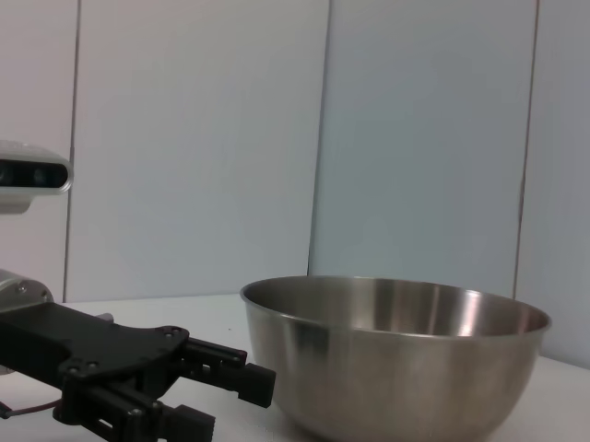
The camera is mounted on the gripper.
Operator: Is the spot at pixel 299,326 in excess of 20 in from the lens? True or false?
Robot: false
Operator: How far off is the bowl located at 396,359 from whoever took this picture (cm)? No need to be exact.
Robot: 31
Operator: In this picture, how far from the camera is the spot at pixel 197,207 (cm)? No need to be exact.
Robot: 86
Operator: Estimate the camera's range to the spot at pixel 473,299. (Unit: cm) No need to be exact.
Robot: 45
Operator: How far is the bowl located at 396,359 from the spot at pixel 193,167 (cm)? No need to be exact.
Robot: 60
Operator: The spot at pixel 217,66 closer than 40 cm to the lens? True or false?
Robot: false
